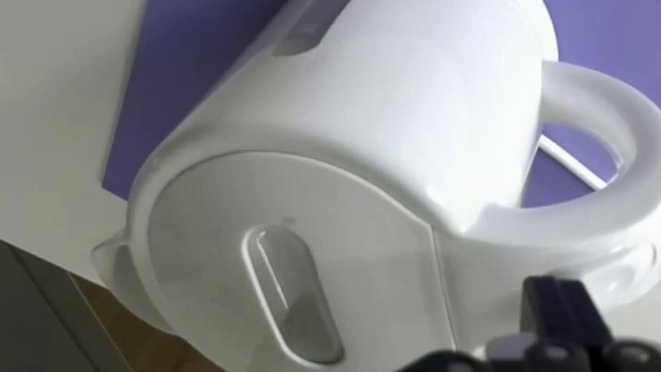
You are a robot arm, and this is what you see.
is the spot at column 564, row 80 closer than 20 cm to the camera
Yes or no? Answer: No
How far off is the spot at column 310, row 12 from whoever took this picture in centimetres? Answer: 25.2 cm
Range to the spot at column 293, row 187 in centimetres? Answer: 19.7 cm
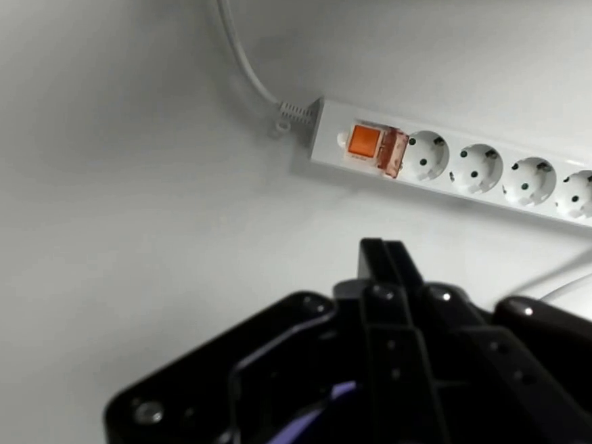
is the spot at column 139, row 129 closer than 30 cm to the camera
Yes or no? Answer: No
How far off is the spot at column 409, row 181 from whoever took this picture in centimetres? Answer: 38.7 cm
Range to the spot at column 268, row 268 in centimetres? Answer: 45.6 cm
